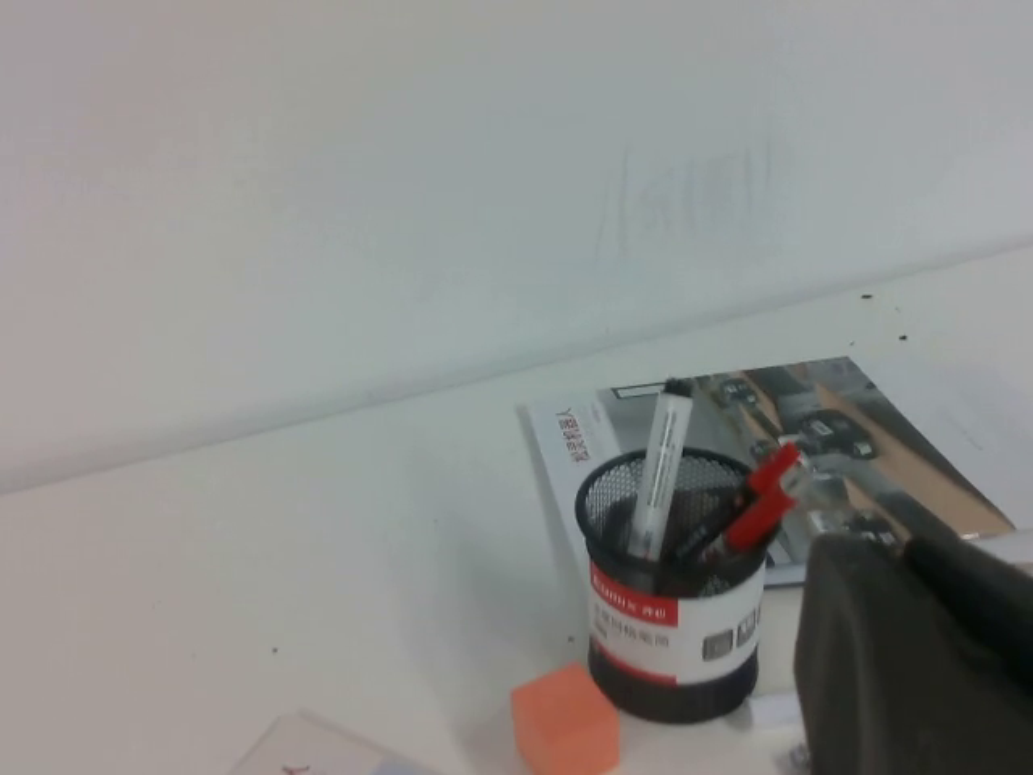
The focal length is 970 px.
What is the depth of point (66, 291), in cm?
62.3
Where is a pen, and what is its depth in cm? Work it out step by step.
Position in the image: (672, 412)
Edges: (642, 558), (679, 379)
Size in pixels = √((679 − 642)² + (558 − 379)²) = 183 px
Real size ≈ 8.3 cm
Depth = focal length × real size ÷ size in pixels = 970 × 8.3 ÷ 183 = 44.0 cm
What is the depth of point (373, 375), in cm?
72.8
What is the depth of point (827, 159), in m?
0.767
